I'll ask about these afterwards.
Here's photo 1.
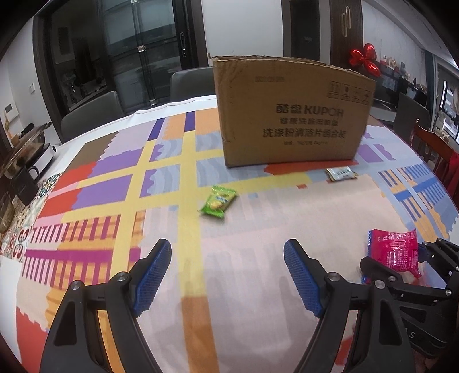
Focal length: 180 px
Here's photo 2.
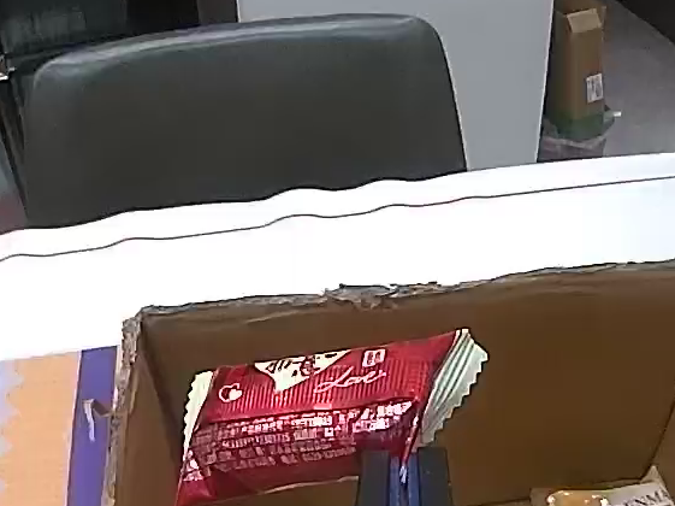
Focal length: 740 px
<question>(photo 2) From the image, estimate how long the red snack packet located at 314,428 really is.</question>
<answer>0.056 metres</answer>
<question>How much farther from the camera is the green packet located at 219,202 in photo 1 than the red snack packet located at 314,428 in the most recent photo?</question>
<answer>0.068 metres</answer>
